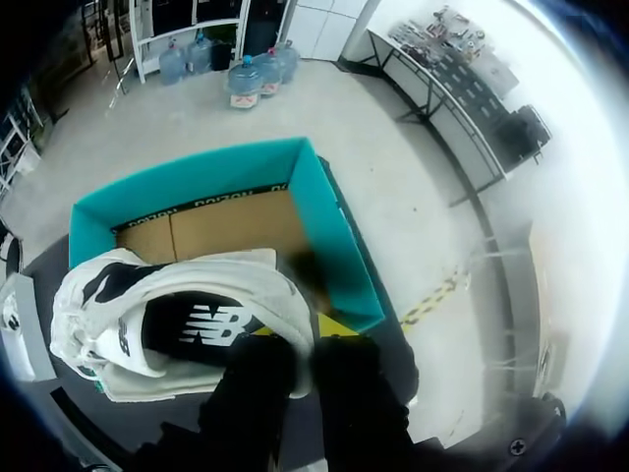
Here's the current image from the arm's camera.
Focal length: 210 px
how far away is the surface at 486,251 from the surface at 297,231
Give it in metres. Roughly is fine.
Answer: 2.5 meters
Which one is closer up, the surface at 486,251 or the box at 334,247?
Answer: The box at 334,247
What's the distance from my viewpoint to the surface at 435,340, in metres? Roughly is fine.
Answer: 1.3 meters
how far away is the surface at 297,231 from the camera in this shot
Give it in metres. Roughly is fine.
Answer: 0.4 meters
What depth would a depth sensor at the camera report for the surface at 437,350, in metres? Roughly is fine.
Answer: 1.3 meters
